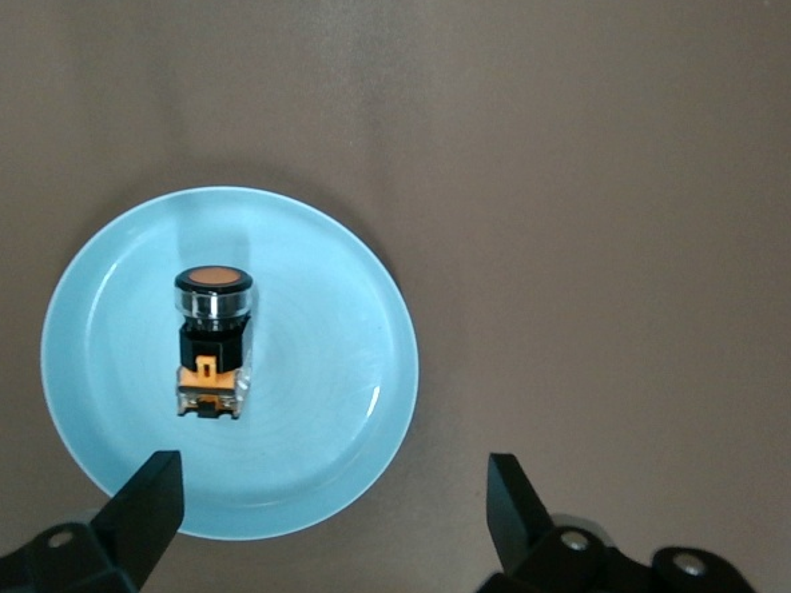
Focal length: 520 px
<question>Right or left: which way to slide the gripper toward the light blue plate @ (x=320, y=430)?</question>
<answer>left</answer>
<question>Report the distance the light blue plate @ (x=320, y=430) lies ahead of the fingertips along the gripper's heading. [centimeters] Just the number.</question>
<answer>11.5</answer>
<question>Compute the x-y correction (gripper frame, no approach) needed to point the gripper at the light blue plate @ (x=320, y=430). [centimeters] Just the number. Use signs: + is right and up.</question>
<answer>[-1.6, -2.7]</answer>
